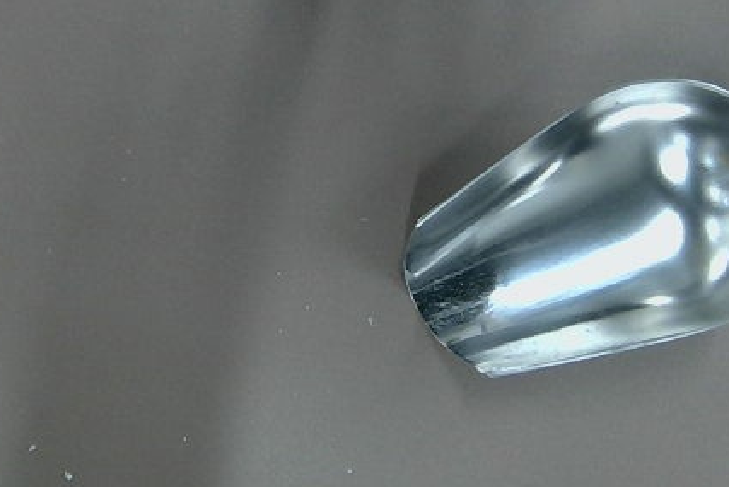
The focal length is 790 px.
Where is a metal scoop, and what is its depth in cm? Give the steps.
Position in the image: (608, 226)
Edges: (591, 100), (647, 345)
Size in pixels = sqrt((647 - 591)^2 + (345 - 100)^2) = 251 px
Physical size ≈ 9.8 cm
Distance from the camera = focal length * physical size / size in pixels = 790 * 9.8 / 251 = 30.8 cm
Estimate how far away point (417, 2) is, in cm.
34.3
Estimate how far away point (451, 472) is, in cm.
33.2
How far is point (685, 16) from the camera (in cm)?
34.1
